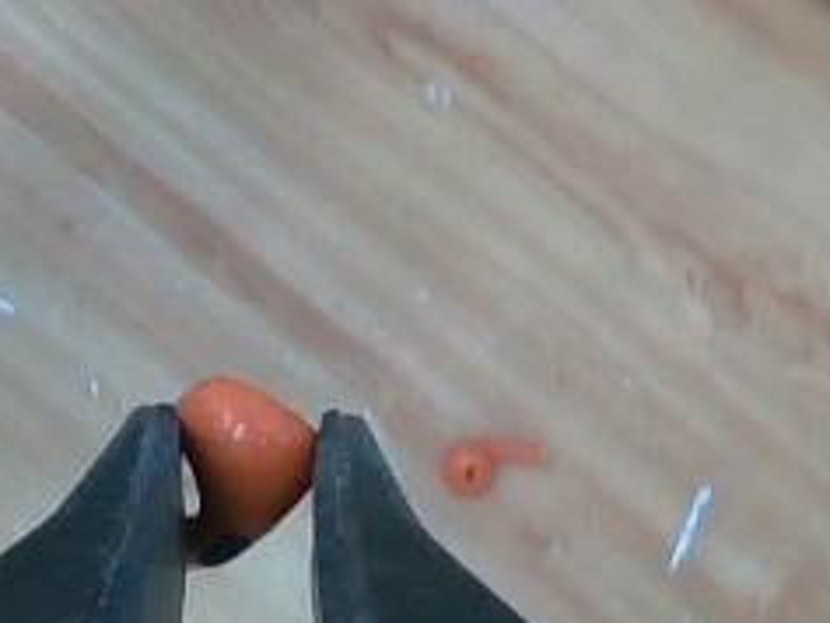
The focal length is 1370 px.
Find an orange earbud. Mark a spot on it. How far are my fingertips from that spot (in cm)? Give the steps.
Where the fingertips would meet: at (252, 450), depth ≈ 14.9 cm
Orange earbud: at (243, 446), depth ≈ 13.7 cm
Ahead = object depth - fingertip depth = 13.7 - 14.9 = -1.2 cm
Right of the fingertips ≈ 0.0 cm
Down from the fingertips ≈ -0.2 cm
Distance = sqrt(ahead^2 + right^2 + down^2) = sqrt((-1.2)^2 + 0.0^2 + (-0.2)^2) = 1.2 cm
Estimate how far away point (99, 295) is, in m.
0.416
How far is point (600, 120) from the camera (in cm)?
44.2
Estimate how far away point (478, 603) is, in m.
0.094
